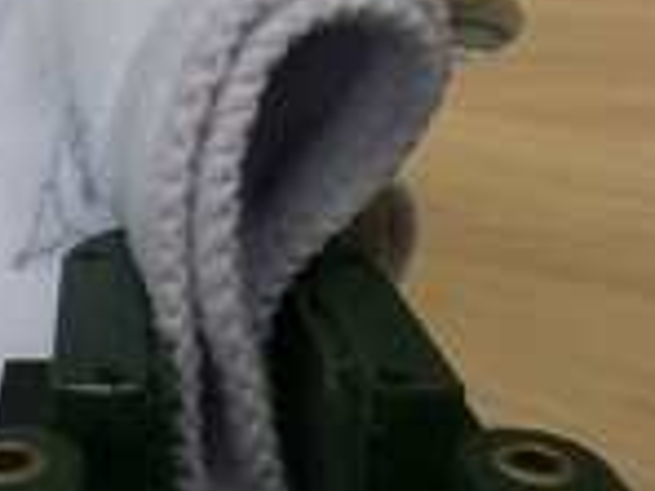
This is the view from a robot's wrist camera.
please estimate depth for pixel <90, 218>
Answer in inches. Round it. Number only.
4

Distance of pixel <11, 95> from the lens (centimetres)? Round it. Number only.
12

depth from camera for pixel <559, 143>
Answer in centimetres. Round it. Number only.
34

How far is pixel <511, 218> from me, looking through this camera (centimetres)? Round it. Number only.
32

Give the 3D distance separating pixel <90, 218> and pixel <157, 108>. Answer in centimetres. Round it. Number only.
2

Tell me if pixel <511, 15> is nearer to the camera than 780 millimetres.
yes

